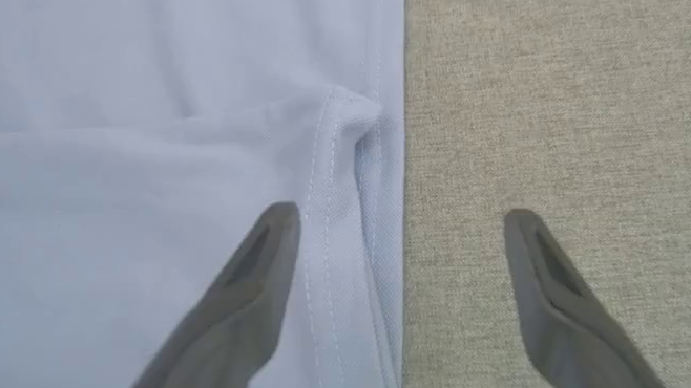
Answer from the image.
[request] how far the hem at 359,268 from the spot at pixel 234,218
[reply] Close to 4.9cm.
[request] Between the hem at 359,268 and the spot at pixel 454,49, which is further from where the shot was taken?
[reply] My answer is the spot at pixel 454,49.
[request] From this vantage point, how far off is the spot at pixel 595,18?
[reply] Estimated at 18.6cm.
